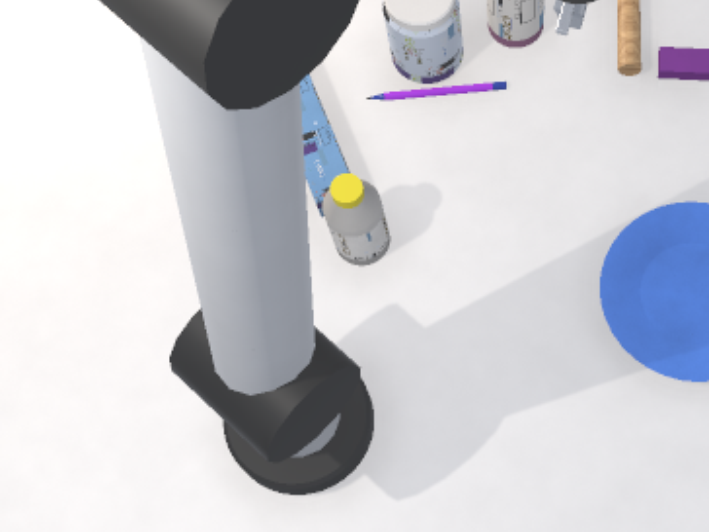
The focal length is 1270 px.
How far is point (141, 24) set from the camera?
614mm

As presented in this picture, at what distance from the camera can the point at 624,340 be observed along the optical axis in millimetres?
1212

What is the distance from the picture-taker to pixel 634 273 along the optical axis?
4.074ft

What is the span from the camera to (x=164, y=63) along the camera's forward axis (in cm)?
66.0

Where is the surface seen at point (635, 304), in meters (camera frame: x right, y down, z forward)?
(0.276, 0.038, 1.231)

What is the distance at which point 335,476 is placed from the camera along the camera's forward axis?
1184mm

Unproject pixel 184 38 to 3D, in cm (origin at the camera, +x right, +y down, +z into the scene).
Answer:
(-7.5, -10.2, 59.1)

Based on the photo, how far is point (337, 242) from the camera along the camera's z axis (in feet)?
4.11

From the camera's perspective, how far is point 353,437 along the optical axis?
1190 millimetres

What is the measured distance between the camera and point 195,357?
3.400 feet

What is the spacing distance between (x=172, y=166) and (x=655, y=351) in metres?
0.61

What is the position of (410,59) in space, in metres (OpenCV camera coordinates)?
(0.057, -0.211, 1.310)

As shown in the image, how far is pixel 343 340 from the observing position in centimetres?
126.3
